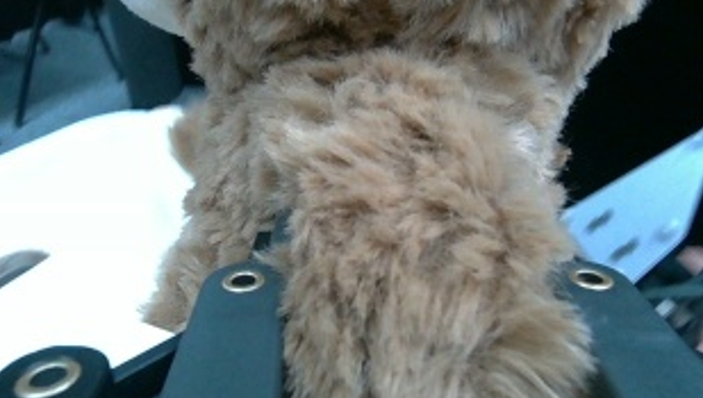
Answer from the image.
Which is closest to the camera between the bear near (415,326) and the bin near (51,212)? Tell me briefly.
The bear is nearer.
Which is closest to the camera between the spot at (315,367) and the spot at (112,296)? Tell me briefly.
The spot at (315,367) is nearer.
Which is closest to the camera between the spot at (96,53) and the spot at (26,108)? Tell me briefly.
The spot at (26,108) is nearer.
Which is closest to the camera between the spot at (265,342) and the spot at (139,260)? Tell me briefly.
The spot at (265,342) is nearer.
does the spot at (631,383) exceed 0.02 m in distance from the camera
yes
